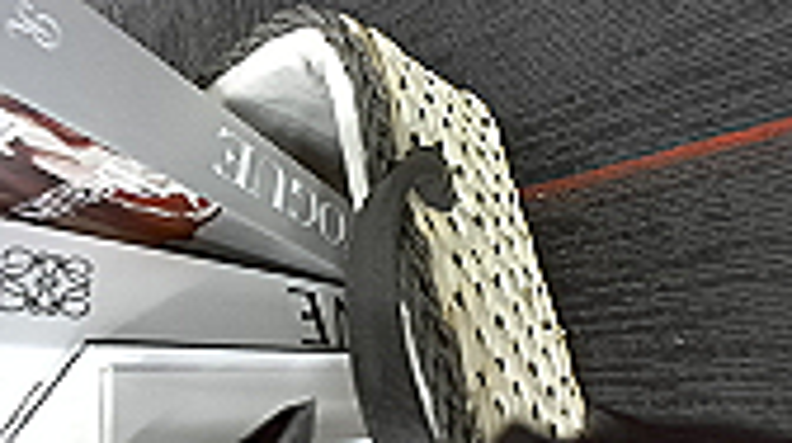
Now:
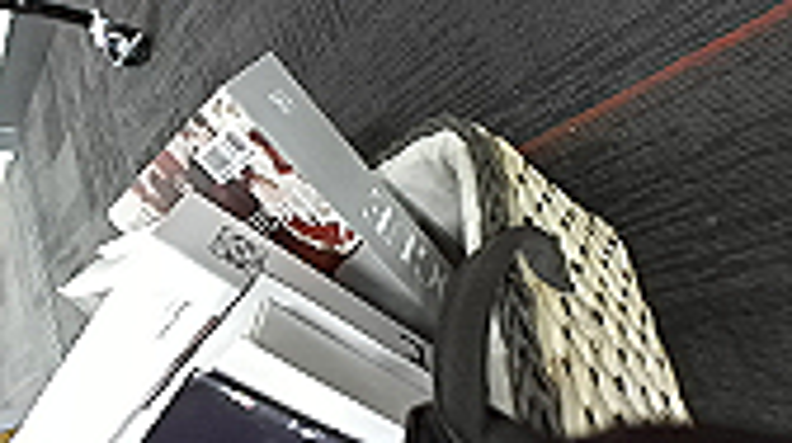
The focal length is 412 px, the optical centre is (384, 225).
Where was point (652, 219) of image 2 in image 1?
[612, 322]
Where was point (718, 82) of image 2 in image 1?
[718, 184]
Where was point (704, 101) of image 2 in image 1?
[698, 202]
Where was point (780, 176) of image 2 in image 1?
[761, 309]
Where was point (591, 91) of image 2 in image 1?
[572, 157]
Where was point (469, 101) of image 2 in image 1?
hidden
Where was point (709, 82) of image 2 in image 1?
[708, 181]
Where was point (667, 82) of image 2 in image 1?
[660, 169]
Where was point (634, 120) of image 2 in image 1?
[613, 203]
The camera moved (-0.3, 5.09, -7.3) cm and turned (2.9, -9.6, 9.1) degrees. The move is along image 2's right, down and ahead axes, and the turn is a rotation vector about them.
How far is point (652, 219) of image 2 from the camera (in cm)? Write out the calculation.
Same point in image 1: (612, 322)
Lens distortion: small
Without the rotation = (612, 322) rotated by (-2.9, 9.6, -9.1) degrees = (733, 309)
Parallax in y = 309 − 219 = 90 px
Pixels from centre = 309 − 225 = 84 px
Depth = (focal length × move down − pixels from centre × move ahead) / parallax = (412 × 5.09 − 84 × (-7.3)) / 90 = (2097.08 − (-613.2)) / 90 = 2710.28 / 90 = 30.1 cm
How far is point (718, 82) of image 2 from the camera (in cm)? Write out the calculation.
Same point in image 1: (718, 184)
Lens distortion: small
Without the rotation = (718, 184) rotated by (-2.9, 9.6, -9.1) degrees = (836, 133)
Parallax in x = 836 − 718 = 118 px
Pixels from centre = 836 − 384 = 452 px
Depth = (focal length × move right − pixels from centre × move ahead) / parallax = (412 × (-0.3) − 452 × (-7.3)) / 118 = (-123.6 − (-3299.6)) / 118 = 3176 / 118 = 26.9 cm
